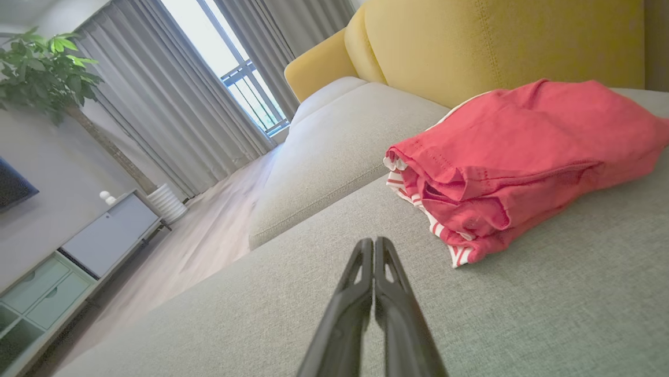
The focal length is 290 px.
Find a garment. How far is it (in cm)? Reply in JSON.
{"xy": [520, 160], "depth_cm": 19.3}
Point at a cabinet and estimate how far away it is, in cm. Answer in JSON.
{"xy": [87, 246], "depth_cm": 193.6}
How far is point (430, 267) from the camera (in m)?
0.22
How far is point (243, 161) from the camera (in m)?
3.63
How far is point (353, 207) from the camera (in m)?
0.38
